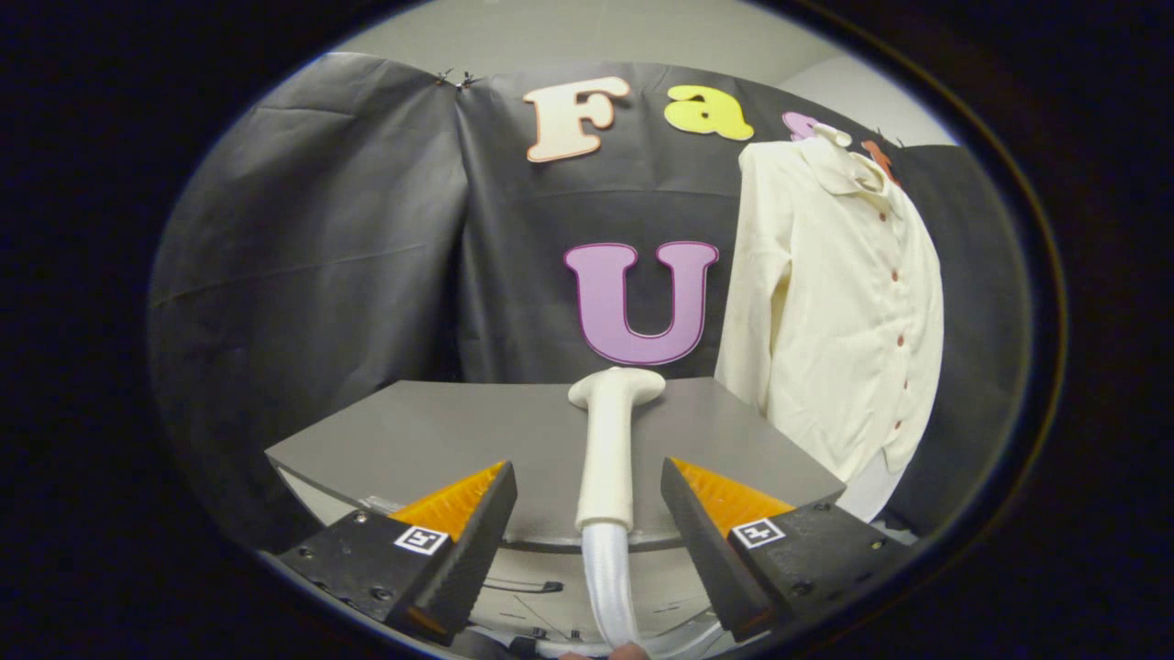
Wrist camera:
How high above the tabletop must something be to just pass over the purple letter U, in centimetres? 24.7cm
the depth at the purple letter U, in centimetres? 62.1cm
